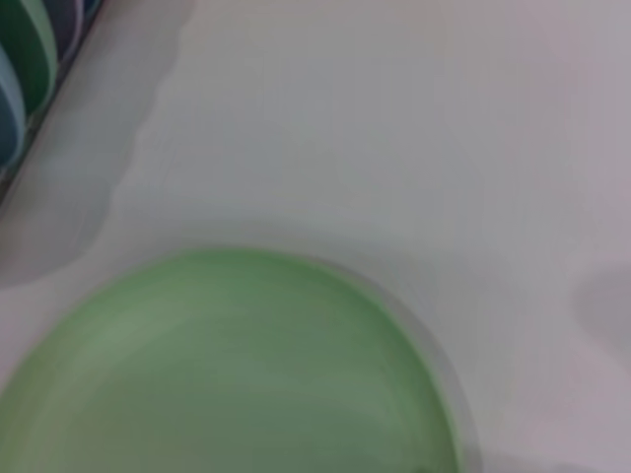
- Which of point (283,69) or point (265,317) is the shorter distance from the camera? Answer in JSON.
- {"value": "point (265,317)"}
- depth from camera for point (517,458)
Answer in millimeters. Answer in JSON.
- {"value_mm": 225}
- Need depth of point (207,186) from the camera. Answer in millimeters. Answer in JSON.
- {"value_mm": 308}
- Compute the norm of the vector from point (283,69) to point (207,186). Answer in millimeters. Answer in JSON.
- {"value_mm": 81}
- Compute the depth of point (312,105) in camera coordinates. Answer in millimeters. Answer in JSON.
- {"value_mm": 318}
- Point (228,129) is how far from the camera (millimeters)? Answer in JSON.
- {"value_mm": 322}
